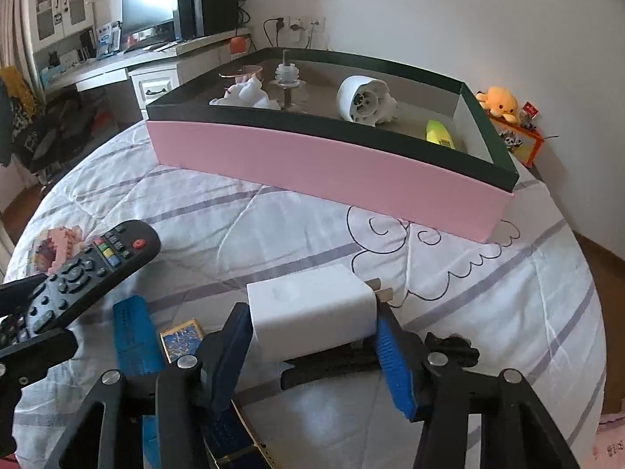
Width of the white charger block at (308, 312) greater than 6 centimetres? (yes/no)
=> no
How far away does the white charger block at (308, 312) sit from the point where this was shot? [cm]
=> 9.7
